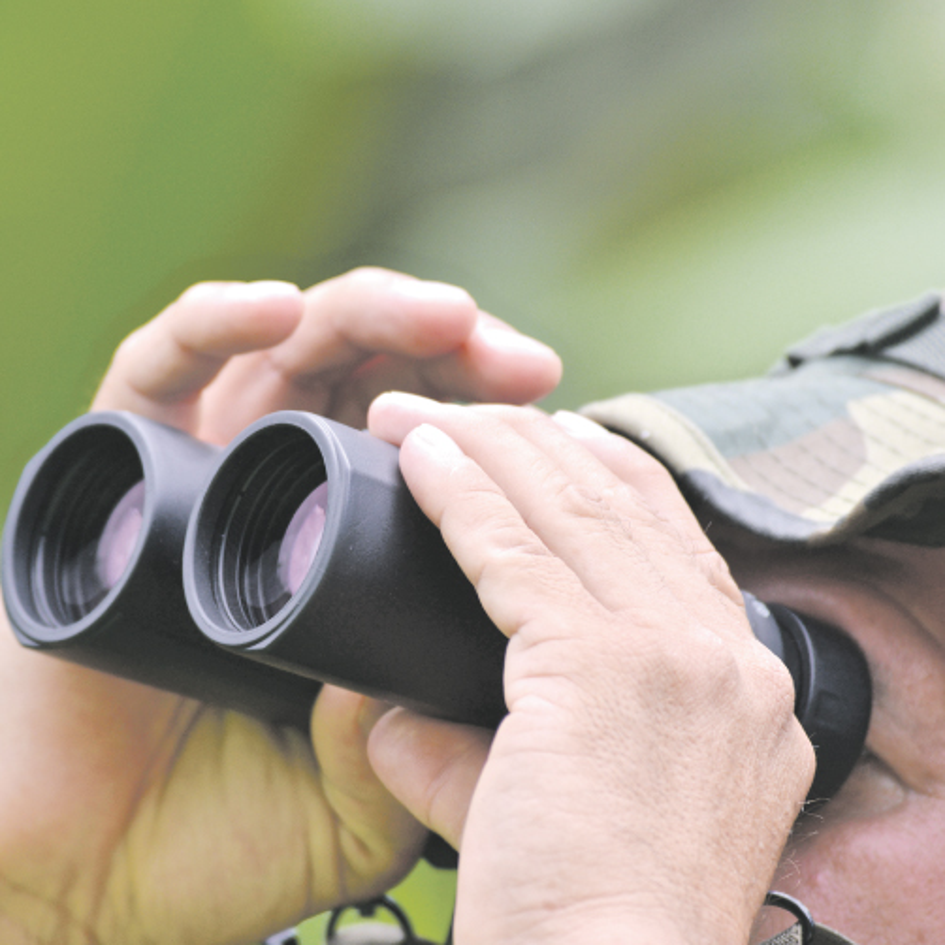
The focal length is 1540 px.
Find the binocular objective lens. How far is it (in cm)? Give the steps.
Pixel: (264, 524)
Edge pixels: (238, 629), (290, 426)
Size in pixels = sqrt((290 - 238)^2 + (629 - 426)^2) = 210 px
Physical size: about 4.3 cm
Distance = focal length * physical size / size in pixels = 1540 * 4.3 / 210 = 31.5 cm
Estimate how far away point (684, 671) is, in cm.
27.4
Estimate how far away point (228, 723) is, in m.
0.41
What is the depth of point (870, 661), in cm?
34.3
